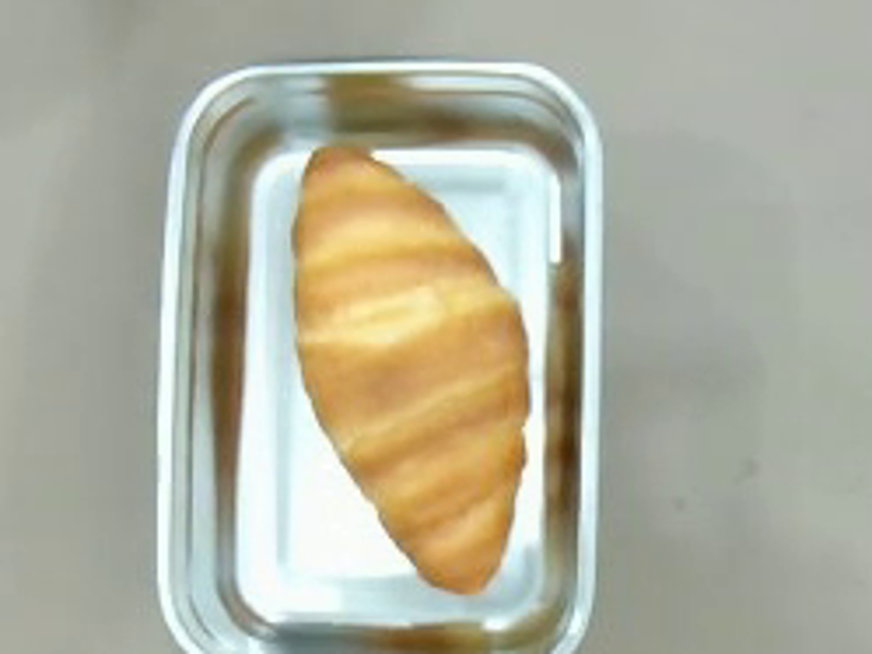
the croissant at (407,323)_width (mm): 67
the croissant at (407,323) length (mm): 118
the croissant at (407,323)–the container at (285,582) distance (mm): 105
